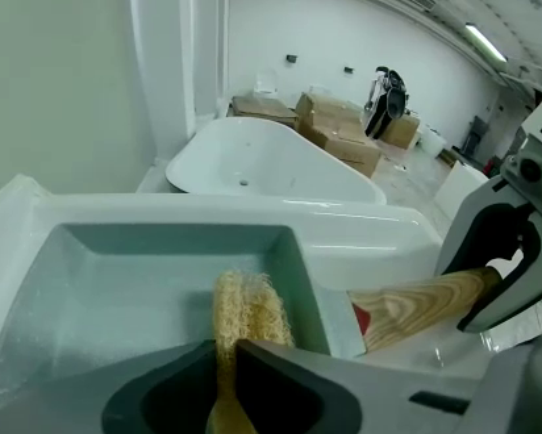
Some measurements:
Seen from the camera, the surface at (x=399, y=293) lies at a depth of 121 millimetres.
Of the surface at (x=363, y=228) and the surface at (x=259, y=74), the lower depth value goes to the surface at (x=363, y=228).
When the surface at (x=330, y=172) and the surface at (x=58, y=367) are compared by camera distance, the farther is the surface at (x=330, y=172).
